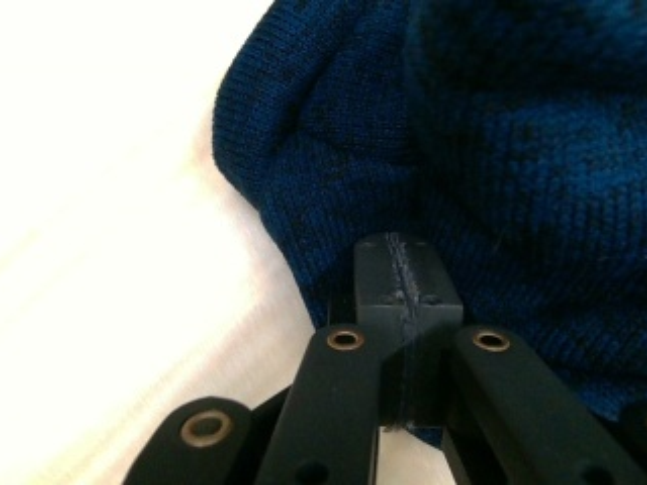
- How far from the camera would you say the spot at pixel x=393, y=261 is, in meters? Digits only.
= 0.088
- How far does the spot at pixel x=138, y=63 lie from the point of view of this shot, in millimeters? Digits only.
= 135
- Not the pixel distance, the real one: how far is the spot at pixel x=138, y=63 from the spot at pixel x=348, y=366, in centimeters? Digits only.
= 11.7
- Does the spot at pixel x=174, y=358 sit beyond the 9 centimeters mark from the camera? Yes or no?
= yes
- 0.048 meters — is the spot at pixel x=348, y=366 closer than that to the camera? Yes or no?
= no
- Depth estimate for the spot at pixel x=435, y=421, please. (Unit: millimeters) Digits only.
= 81
